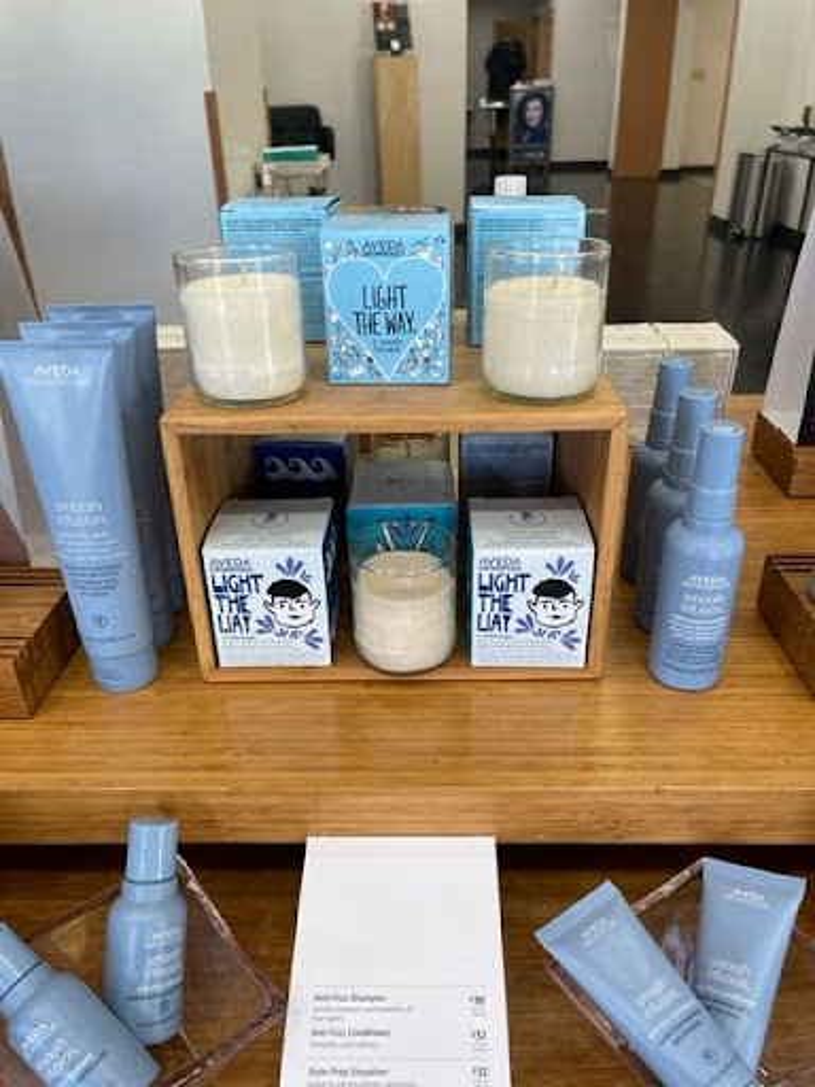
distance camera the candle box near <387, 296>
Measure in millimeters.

About 682 mm

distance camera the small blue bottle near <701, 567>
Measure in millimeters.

About 675 mm

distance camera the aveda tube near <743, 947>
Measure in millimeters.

About 607 mm

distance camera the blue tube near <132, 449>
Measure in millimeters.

About 707 mm

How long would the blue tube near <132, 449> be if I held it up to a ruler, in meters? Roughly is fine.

About 0.19 m

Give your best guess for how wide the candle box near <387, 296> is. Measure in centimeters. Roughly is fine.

About 7 cm

